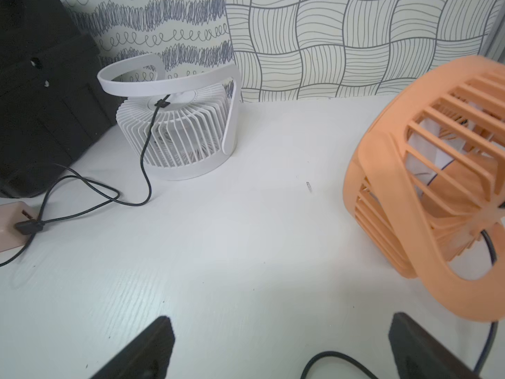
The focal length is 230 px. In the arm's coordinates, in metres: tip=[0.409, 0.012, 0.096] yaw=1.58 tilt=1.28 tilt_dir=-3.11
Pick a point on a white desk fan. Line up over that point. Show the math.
White desk fan: at (193, 139)
Where the gripper would land: (287, 377)
Offset right in the image: about -0.103 m
Offset up in the image: about 0.200 m
Image right, in the arm's axes = (cos(yaw), sin(yaw)) = (cos(1.58), sin(1.58)) = (-0.009, 1.000)
Image up, in the arm's axes = (-sin(yaw), cos(yaw)) = (-1.000, -0.009)
Move = offset right * image right + offset up * image up = -0.103 * (-0.009, 1.000) + 0.200 * (-1.000, -0.009) = (-0.199, -0.105) m
New position = tip + move = (0.409, 0.012) + (-0.199, -0.105) = (0.210, -0.093) m
Distance to move = sqrt((-0.199)^2 + (-0.105)^2) = 0.225 m
Lined up before moving (within 0.02 m)? 0.225 >= 0.02, so no
